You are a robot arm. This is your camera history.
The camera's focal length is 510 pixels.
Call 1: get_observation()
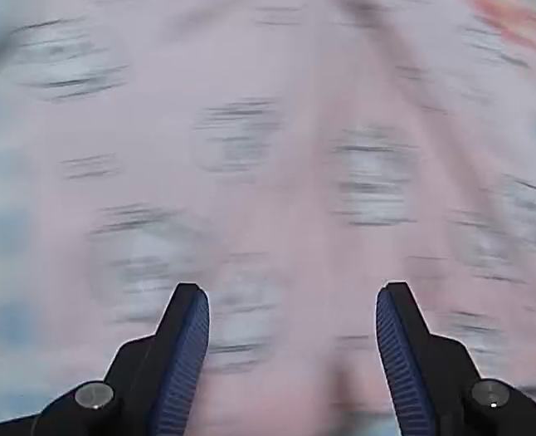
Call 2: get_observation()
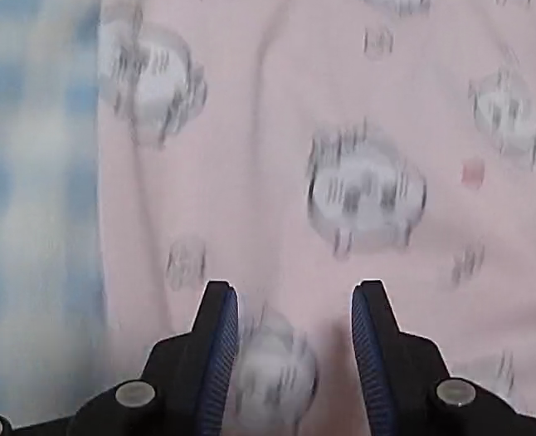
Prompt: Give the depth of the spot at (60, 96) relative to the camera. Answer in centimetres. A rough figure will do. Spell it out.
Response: Fifteen centimetres

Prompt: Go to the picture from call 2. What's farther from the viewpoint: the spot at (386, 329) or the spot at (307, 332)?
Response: The spot at (307, 332)

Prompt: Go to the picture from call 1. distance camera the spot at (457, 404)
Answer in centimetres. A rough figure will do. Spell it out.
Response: Eight centimetres

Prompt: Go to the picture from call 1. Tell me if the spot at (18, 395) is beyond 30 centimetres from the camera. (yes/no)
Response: No

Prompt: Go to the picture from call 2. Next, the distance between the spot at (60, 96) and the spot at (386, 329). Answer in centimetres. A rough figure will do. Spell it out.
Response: Twelve centimetres

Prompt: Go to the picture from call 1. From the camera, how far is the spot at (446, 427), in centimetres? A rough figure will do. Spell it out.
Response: Seven centimetres

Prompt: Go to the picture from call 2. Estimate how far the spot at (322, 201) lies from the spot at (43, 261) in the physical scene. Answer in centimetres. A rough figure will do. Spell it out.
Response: Nine centimetres

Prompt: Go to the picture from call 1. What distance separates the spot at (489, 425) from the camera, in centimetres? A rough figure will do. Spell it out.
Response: Seven centimetres

